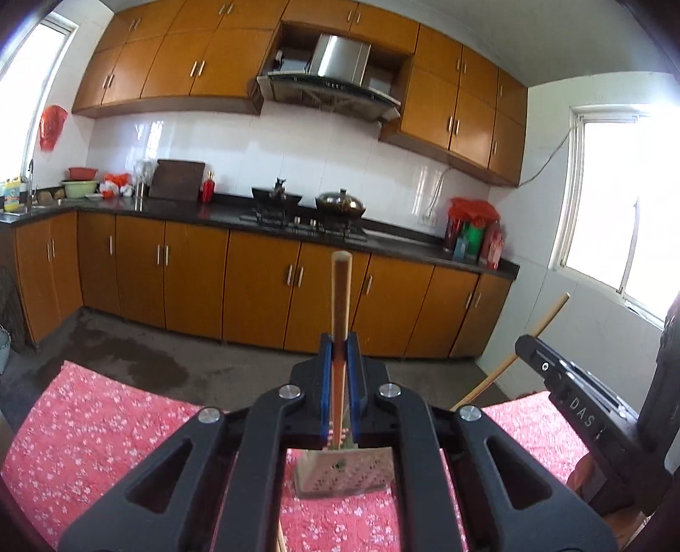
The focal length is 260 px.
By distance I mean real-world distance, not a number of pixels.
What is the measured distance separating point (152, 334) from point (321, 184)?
148.9cm

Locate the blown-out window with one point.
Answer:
(616, 204)

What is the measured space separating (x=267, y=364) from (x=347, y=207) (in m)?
0.99

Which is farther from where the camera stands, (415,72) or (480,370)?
(480,370)

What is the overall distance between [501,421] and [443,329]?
4.003 feet

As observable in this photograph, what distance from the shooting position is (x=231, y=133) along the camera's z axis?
1.49m

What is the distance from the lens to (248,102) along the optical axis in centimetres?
121.2

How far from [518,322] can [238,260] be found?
181.3 cm

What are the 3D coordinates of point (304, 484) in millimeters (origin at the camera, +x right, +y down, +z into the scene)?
(-38, 233, 224)

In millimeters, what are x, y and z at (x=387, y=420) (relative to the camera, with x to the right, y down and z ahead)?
(15, 43, 70)

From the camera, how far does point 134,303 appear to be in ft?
3.96

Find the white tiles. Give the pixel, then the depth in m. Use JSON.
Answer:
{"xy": [297, 157], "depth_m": 1.627}

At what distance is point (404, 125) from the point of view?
1332 millimetres

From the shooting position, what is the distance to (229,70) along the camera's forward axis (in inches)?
41.33

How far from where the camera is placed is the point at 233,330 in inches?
53.99

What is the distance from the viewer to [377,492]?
0.26 meters

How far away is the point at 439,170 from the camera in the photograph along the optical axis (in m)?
1.82

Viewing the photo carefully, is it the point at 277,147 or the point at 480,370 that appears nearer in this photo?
the point at 277,147
